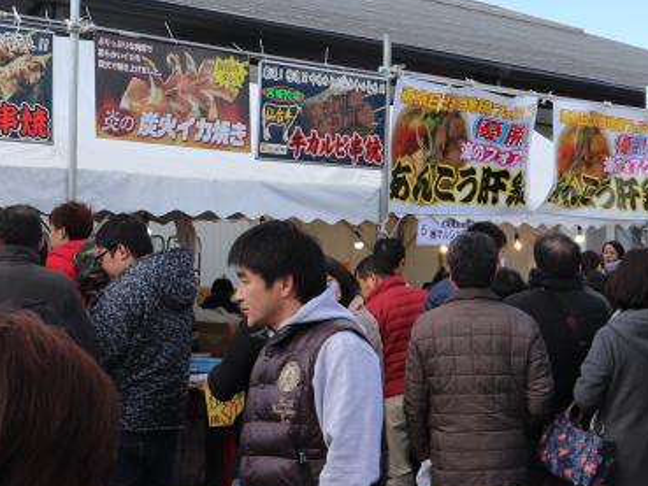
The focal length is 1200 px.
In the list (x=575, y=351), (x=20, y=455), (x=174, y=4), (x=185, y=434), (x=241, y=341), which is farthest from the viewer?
(x=174, y=4)

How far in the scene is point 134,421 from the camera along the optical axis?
5727 millimetres

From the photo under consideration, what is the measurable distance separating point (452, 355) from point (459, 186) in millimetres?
3834

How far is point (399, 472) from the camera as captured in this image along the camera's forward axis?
846 centimetres

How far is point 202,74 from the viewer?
26.5ft

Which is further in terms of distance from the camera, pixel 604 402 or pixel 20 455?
pixel 604 402

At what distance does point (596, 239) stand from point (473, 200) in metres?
11.6

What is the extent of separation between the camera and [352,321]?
147 inches

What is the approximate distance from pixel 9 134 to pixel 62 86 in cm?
49

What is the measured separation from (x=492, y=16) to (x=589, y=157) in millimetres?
17852

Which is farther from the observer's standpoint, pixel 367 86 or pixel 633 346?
pixel 367 86

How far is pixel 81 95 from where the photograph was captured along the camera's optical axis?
24.6 ft

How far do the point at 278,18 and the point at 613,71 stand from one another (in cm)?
790

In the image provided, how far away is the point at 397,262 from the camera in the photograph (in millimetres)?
7650

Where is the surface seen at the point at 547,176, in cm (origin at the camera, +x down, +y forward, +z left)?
(-57, 1026, -183)

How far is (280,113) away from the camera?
334 inches

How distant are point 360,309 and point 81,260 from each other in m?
1.92

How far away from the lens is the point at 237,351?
206 inches

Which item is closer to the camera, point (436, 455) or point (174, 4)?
point (436, 455)

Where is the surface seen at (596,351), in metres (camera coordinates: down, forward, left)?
(0.50, 5.84, -1.25)

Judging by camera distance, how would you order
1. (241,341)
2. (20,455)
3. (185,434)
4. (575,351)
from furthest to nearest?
(185,434)
(575,351)
(241,341)
(20,455)

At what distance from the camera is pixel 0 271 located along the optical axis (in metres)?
5.18

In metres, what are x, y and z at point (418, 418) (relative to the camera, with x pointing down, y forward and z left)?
(0.83, 5.89, -0.44)
